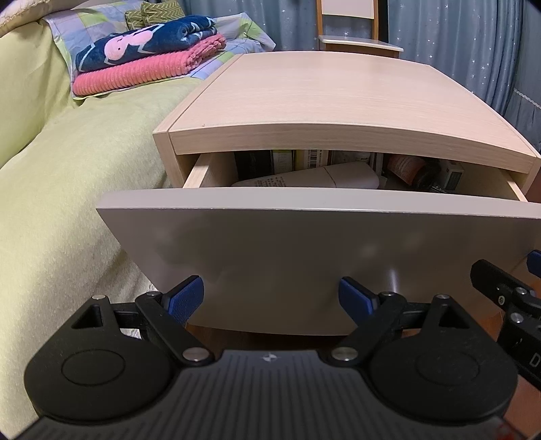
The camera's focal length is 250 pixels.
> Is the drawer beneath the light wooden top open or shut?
The drawer is open.
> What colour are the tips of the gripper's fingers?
Bright blue
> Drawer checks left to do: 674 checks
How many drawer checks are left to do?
674 checks
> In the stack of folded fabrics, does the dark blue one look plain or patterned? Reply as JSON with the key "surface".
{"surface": "patterned"}
> distance from camera to the light wooden nightstand at [324, 102]? Measure in centimetres. A rough figure will do. Leave out the unit.
20
> Estimate the distance from the camera to the spot at [453, 172]. Measure in centimetres. A rough figure will do. Leave out the unit.
25
